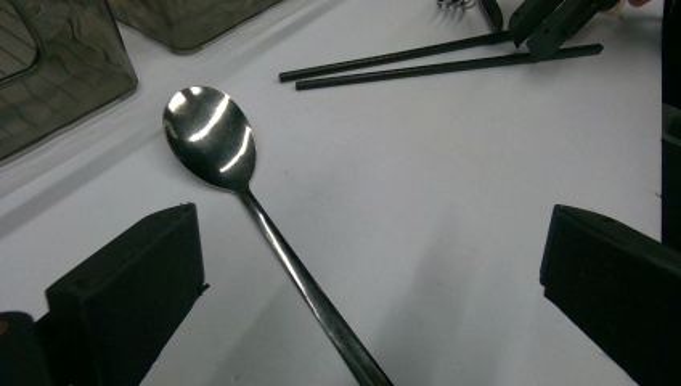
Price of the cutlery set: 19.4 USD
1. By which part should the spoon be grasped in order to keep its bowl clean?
By its handle.
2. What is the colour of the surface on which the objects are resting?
The objects are resting on a plain white or light grey surface.
3. Tell me the distance from the viewpoint to the spoon at (211,137). (in cm) Leave out the unit.
15.2
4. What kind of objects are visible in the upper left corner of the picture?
They are dark, translucent plastic containers.
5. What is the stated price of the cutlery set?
19.4 USD
6. depth from camera for point (146,234)
(in cm) Leave out the unit.
7.0
